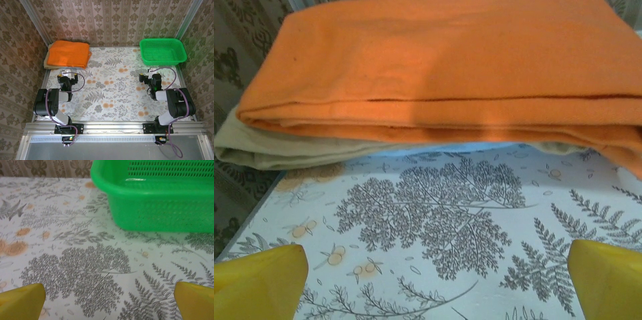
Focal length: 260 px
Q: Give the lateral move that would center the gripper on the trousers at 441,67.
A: Right by 0.6 cm.
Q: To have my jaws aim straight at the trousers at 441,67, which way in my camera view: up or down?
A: Up.
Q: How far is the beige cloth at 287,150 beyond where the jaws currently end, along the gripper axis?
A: About 14.1 cm.
